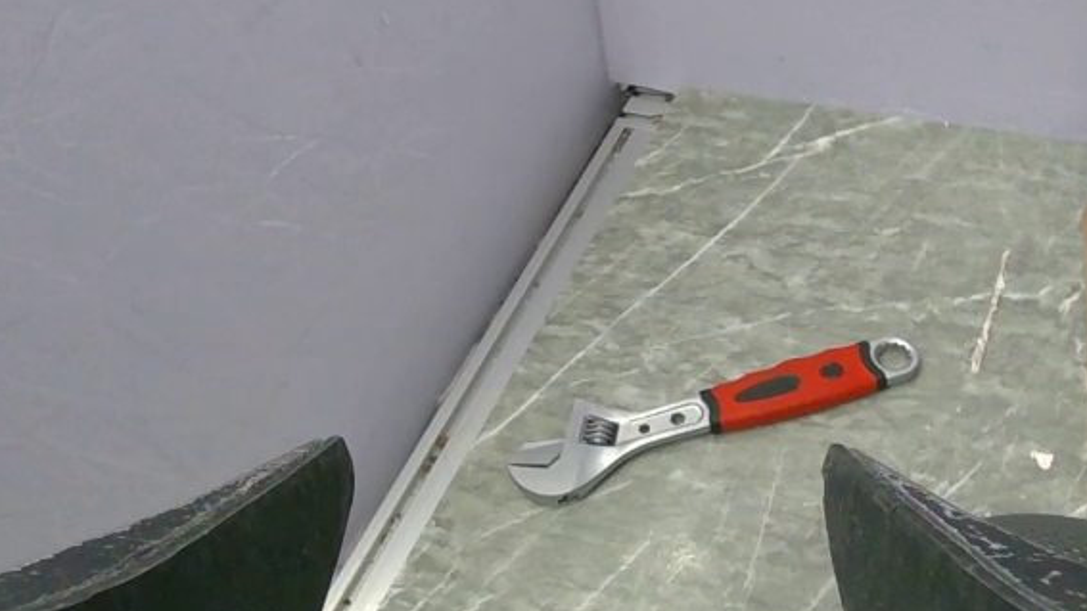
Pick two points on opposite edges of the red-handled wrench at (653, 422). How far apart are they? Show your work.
True size ≈ 24.3 cm
Endpoints: (510, 474), (886, 339)
Apparent size = √((886 - 510)² + (474 - 339)²) = 400 px
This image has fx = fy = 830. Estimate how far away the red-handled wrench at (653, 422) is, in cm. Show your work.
Depth = focal length × true size / apparent size = 830 × 24.3 / 400 = 50.4 cm
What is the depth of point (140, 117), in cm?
33.9
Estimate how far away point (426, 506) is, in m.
0.515
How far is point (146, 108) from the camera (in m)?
0.340
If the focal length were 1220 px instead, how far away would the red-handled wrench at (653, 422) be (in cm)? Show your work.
Depth = focal length × true size / apparent size = 1220 × 24.3 / 400 = 74.1 cm
